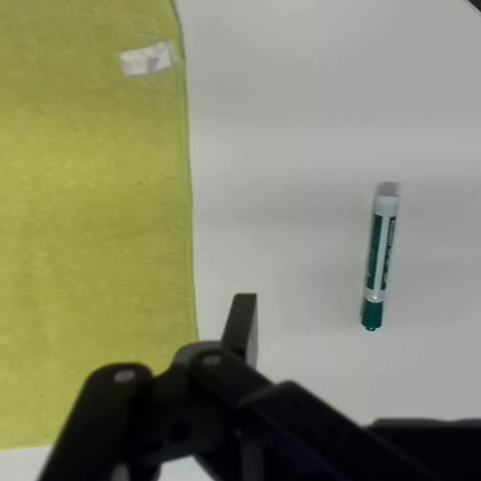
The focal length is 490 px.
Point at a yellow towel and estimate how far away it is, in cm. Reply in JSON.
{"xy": [34, 233], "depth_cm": 38.0}
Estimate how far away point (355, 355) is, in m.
0.452
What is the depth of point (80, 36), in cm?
34.2
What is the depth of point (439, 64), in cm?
37.3
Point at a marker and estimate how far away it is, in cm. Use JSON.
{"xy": [379, 257], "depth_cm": 42.0}
